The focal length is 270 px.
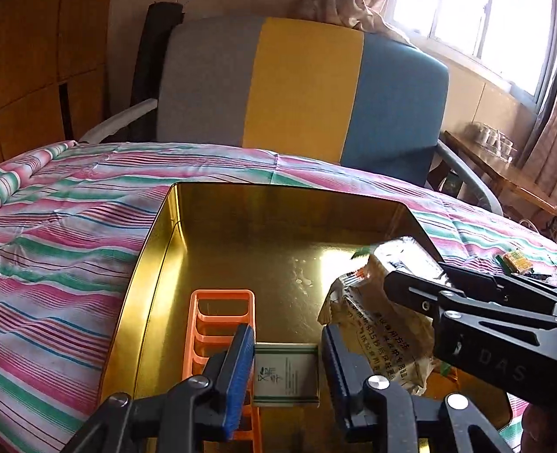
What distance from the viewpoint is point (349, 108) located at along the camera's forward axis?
0.874 metres

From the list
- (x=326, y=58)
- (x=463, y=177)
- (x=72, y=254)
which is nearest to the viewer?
(x=72, y=254)

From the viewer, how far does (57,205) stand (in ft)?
1.010

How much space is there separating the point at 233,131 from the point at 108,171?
2.062ft

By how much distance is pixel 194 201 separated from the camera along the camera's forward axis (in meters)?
0.282

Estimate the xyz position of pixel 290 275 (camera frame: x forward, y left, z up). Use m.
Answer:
(0.253, -0.012, -0.046)

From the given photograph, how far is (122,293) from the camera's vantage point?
213 mm

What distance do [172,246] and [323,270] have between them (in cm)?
15.6

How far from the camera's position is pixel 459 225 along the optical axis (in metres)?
0.397

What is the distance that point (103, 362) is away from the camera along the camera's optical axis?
0.158 metres

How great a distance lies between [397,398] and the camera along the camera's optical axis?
0.061 metres

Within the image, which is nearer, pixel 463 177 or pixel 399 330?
pixel 399 330

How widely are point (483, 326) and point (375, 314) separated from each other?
0.078 meters

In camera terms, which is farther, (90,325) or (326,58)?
(326,58)

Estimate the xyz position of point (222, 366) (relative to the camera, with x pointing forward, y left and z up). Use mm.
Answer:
(82, 20, -47)

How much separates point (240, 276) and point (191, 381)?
174 millimetres

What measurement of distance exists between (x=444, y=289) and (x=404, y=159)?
0.953 metres

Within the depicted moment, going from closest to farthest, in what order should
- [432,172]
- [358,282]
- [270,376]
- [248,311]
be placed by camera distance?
[270,376]
[358,282]
[248,311]
[432,172]

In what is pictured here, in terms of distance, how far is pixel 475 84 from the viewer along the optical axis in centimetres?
96.0

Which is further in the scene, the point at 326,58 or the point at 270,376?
the point at 326,58

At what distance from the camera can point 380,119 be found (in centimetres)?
87.8

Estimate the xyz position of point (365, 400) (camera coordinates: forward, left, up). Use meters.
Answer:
(0.066, -0.026, -0.052)

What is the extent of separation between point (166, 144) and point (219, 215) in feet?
0.962
